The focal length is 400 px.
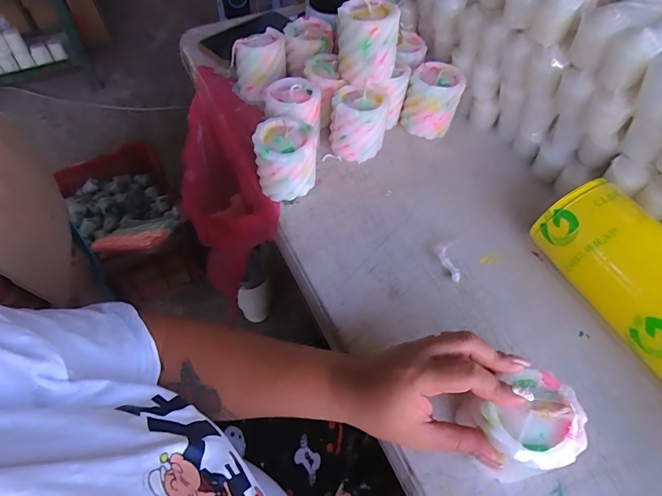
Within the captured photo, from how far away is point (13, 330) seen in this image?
20.7 cm

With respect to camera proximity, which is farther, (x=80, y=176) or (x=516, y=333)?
(x=80, y=176)

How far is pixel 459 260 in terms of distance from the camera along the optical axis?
0.440 meters

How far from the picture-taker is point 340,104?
47.0 cm

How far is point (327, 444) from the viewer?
19.28 inches

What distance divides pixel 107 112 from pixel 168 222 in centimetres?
111.1

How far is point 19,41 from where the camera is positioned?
1.640 metres

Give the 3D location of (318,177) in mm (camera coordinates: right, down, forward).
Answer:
(-16, -87, 499)

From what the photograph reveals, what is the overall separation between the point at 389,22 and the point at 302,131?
0.149m

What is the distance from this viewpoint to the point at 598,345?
406 mm

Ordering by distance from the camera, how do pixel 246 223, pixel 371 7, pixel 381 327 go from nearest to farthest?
pixel 381 327
pixel 371 7
pixel 246 223

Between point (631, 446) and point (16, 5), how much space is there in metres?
2.230

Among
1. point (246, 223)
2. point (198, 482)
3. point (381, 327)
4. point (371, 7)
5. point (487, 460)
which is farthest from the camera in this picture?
point (246, 223)

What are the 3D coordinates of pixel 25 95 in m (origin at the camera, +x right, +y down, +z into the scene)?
(-1.361, -0.679, 1.739)

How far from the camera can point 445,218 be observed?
1.545 feet

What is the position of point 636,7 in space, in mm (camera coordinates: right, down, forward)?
(284, -224, 392)

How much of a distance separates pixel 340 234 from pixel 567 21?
30.8cm

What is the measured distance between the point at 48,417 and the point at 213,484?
3.71 inches

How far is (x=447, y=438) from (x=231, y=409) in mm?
171

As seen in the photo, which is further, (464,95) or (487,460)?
(464,95)

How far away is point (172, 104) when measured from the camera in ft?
5.652

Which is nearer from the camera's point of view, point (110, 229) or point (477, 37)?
point (477, 37)

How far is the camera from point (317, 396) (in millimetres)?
318
